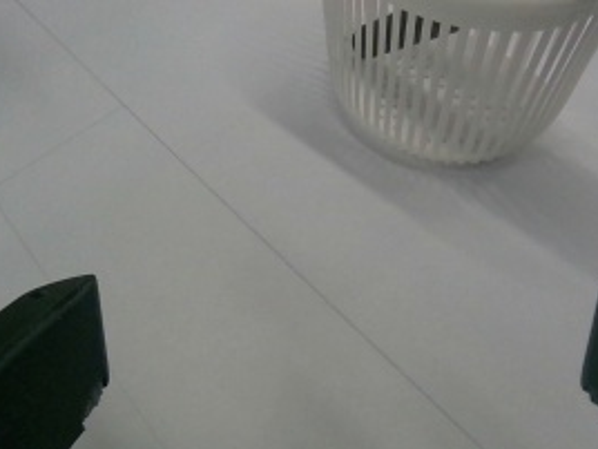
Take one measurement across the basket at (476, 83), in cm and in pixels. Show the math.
Real span ≈ 11.4 cm
Edges: (333, 82), (576, 82)
Apparent span = 576 - 333 = 243 px
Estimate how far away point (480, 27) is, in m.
0.174
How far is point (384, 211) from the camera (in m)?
0.241
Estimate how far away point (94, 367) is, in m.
0.086
